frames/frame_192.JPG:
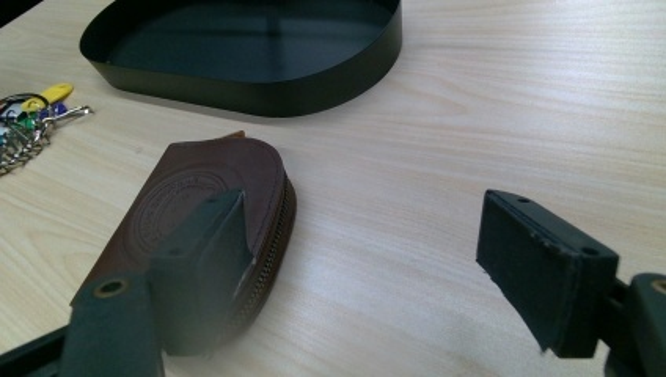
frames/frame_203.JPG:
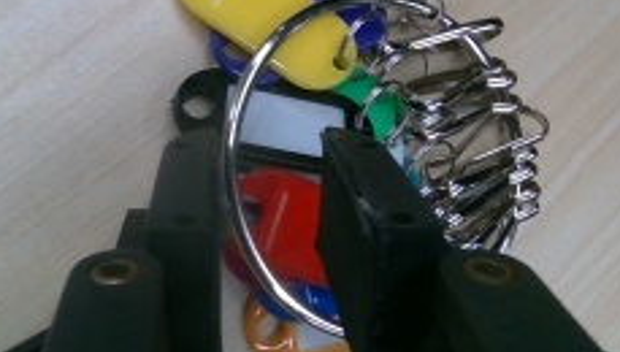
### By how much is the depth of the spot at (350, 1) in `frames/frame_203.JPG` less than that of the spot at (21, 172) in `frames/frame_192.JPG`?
11.2 centimeters

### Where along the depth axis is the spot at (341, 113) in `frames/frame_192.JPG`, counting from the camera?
approximately 22.0 centimeters

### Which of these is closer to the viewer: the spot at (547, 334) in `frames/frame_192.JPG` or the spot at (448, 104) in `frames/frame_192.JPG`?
the spot at (547, 334) in `frames/frame_192.JPG`

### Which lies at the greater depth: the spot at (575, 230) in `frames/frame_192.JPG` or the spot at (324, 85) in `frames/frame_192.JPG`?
the spot at (324, 85) in `frames/frame_192.JPG`

